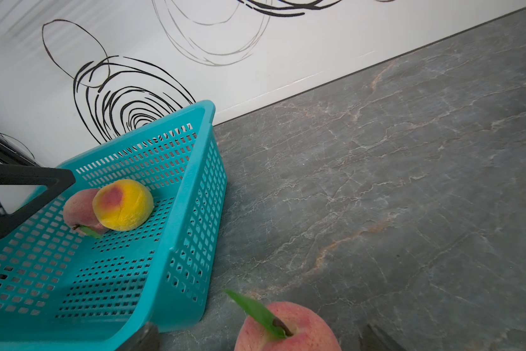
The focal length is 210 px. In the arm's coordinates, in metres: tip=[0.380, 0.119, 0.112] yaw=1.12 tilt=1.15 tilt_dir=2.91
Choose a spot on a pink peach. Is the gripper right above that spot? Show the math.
Pink peach: pixel (291, 348)
Going straight down, the gripper lands at: (299, 324)
Offset right in the image ≈ -0.003 m
Offset up in the image ≈ -0.012 m
Image right, in the arm's axes = (cos(yaw), sin(yaw)) = (cos(1.12), sin(1.12)) = (0.436, 0.900)
Image up, in the arm's axes = (-sin(yaw), cos(yaw)) = (-0.900, 0.436)
Move = offset right × image right + offset up × image up = -0.003 × (0.436, 0.900) + (-0.012) × (-0.900, 0.436) = (0.009, -0.008) m
New position = tip + move = (0.380, 0.119) + (0.009, -0.008) = (0.389, 0.111) m
Distance to move = √(0.009² + (-0.008)²) = 0.012 m
Lined up (within 0.02 m)? 0.012 < 0.02, so yes
